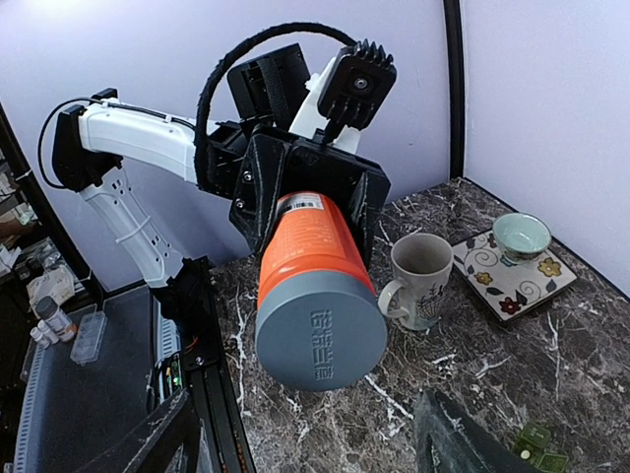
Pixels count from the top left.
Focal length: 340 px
Q1. gripper aperture needed for the grey cap at pixel 320,322?
(A) 2.4 centimetres
(B) 4.8 centimetres
A1. B

Q2. Of the grey cap at pixel 320,322 and the bottle at pixel 46,307, which has the smaller depth?
(A) the grey cap
(B) the bottle
A2. A

Q3. Estimate the true distance between the bottle at pixel 46,307 and the grey cap at pixel 320,322.
(A) 103.6 centimetres
(B) 73.9 centimetres
A3. B

Q4. what is distance of the floral tile to the camera
(A) 52.0 centimetres
(B) 29.3 centimetres
A4. A

